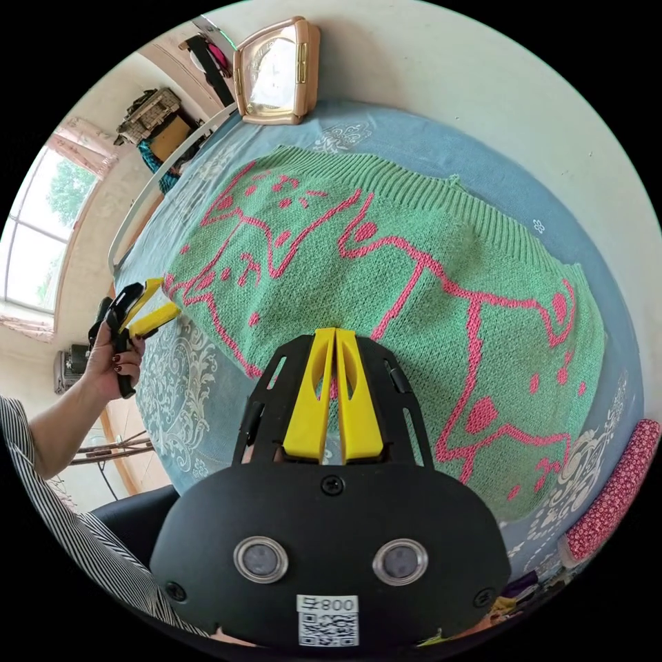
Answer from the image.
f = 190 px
Find which of the spot at pixel (268, 433) and the spot at pixel (213, 223) lies farther from the camera.

spot at pixel (213, 223)

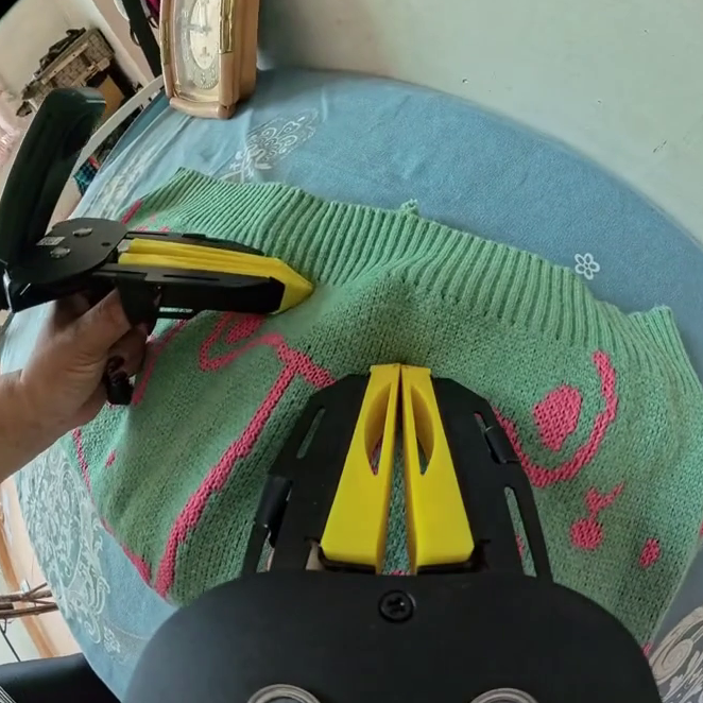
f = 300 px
Find which of the spot at pixel (582, 175) and the spot at pixel (194, 285) lies farther from the camera.

spot at pixel (582, 175)

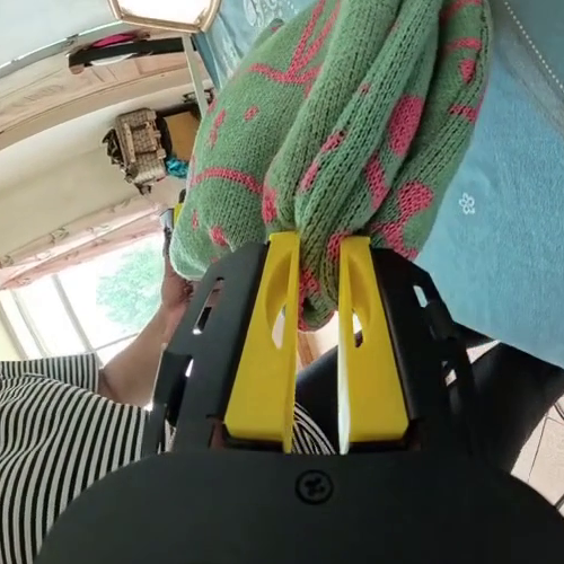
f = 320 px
Find which of the spot at pixel (138, 205) and the spot at pixel (408, 336) lies farther from the camera.

spot at pixel (138, 205)

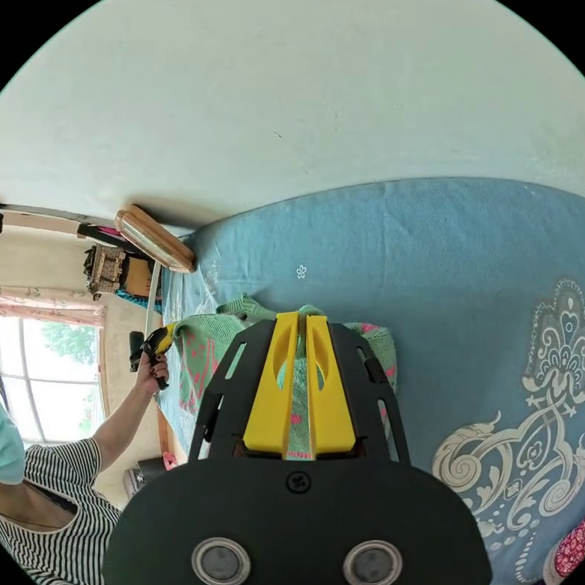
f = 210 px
Find which of the spot at pixel (298, 165) and the spot at pixel (161, 448) lies farther from the camera.

spot at pixel (161, 448)

